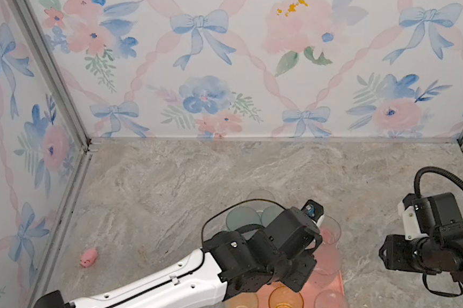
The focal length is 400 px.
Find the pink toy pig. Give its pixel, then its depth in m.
(87, 259), 0.956 m
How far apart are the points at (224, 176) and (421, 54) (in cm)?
62.9
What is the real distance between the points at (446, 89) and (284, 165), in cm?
51.3
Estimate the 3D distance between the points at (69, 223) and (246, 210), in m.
0.497
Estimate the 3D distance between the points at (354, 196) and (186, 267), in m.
0.720
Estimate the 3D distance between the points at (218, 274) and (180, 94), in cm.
77.3
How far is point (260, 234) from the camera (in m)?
0.582
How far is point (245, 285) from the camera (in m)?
0.527
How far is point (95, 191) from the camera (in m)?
1.119
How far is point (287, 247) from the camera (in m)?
0.575
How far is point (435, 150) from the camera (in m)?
1.234
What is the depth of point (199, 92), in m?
1.155
